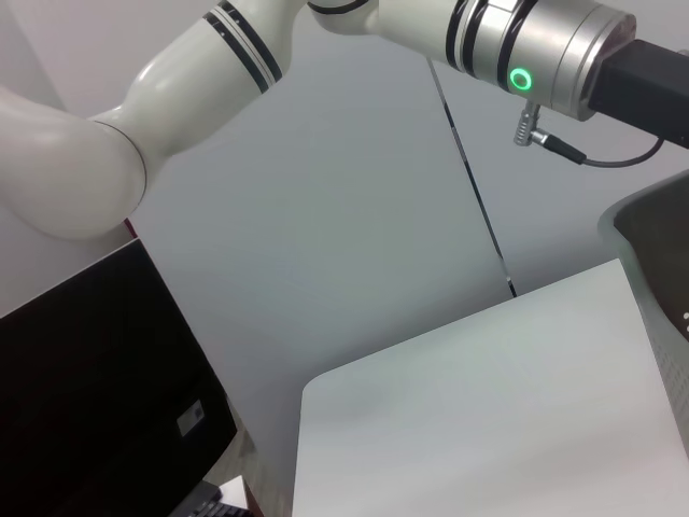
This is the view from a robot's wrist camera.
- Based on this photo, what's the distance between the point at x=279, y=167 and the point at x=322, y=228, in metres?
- 0.091 m
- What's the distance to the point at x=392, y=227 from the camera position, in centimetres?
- 79.9 cm
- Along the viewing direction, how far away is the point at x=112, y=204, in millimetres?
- 397 mm
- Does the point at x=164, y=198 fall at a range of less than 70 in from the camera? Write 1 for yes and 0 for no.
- 1
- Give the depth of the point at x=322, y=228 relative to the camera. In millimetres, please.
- 793 mm
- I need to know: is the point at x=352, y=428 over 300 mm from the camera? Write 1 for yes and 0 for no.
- 1
